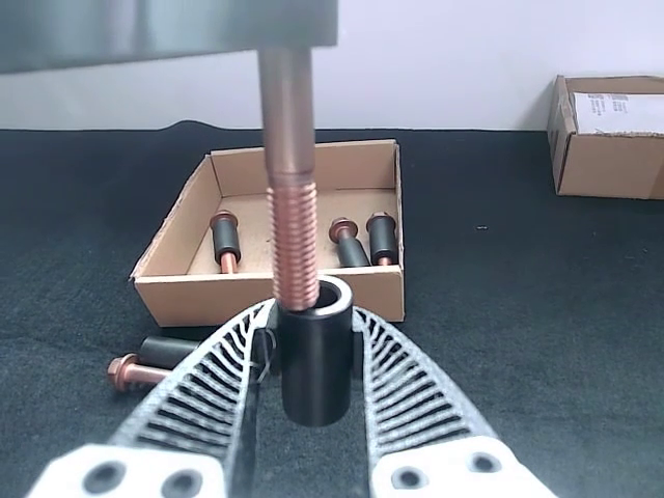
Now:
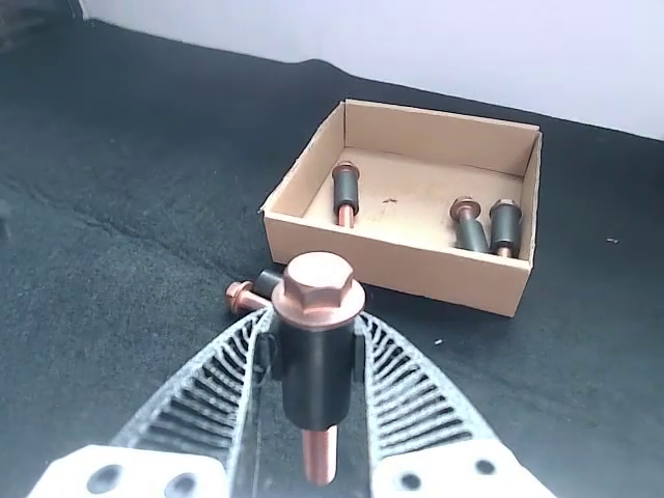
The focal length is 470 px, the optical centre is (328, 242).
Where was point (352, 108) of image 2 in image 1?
[218, 158]
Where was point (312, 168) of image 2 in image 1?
[187, 224]
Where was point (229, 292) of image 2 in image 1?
[111, 369]
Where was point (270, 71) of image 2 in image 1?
[141, 140]
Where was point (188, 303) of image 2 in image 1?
[70, 394]
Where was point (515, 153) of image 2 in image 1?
[380, 168]
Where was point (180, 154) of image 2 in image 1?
[50, 240]
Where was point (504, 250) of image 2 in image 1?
[384, 260]
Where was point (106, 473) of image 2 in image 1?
on the gripper
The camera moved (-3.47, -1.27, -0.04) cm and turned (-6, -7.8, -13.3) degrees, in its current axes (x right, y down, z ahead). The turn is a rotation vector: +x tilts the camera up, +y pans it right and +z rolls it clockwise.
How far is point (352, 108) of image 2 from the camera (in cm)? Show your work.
Same point in image 1: (218, 158)
Lens distortion: small
Corrected for the turn = (218, 158) rotated by (6, 7.8, 13.3) degrees = (309, 92)
Parallax in x = 309 - 352 = -43 px
Pixels from centre = 309 - 328 = -19 px
Depth = (focal length * move right - pixels from centre * move ahead) / parallax = (470 * (-3.47) - (-19) * (-0.04)) / (-43) = (-1630.9 - 0.76) / (-43) = -1631.66 / (-43) = 37.9 cm
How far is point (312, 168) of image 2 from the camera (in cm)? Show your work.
Same point in image 1: (187, 224)
Lens distortion: small
Corrected for the turn = (187, 224) rotated by (6, 7.8, 13.3) degrees = (266, 152)
Parallax in x = 266 - 312 = -46 px
Pixels from centre = 266 - 328 = -62 px
Depth = (focal length * move right - pixels from centre * move ahead) / parallax = (470 * (-3.47) - (-62) * (-0.04)) / (-46) = (-1630.9 - 2.48) / (-46) = -1633.38 / (-46) = 35.5 cm
